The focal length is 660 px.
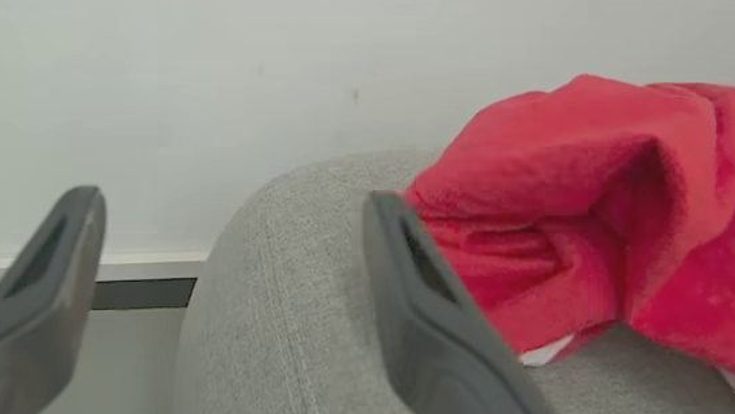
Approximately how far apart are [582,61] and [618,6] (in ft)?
0.183

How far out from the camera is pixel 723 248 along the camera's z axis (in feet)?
0.700

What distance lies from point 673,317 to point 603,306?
0.019m

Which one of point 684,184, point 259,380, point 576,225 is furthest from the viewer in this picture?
point 259,380

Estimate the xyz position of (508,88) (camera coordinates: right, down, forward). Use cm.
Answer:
(12.7, -11.2, 64.5)

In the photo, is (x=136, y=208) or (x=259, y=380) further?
(x=136, y=208)

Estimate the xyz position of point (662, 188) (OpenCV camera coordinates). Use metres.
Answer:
(0.084, -0.006, 0.208)

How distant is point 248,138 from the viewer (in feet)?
1.975

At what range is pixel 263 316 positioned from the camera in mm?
283

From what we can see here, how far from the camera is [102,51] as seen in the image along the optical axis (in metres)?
0.513

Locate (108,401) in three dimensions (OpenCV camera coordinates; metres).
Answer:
(-0.245, 0.184, 0.594)

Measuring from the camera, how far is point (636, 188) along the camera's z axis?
0.215 m

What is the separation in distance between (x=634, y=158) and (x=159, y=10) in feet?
1.362

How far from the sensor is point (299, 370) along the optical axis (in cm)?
25.4

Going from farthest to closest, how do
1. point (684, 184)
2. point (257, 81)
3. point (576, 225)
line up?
1. point (257, 81)
2. point (576, 225)
3. point (684, 184)

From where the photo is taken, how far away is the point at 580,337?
23.7cm

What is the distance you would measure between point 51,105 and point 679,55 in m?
0.583

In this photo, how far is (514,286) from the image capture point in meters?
0.226

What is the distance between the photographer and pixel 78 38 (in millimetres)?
500

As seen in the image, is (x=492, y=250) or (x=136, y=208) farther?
(x=136, y=208)

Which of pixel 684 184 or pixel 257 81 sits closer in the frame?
pixel 684 184

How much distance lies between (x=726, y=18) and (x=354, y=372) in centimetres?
57.8

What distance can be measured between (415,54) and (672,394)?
41.8cm
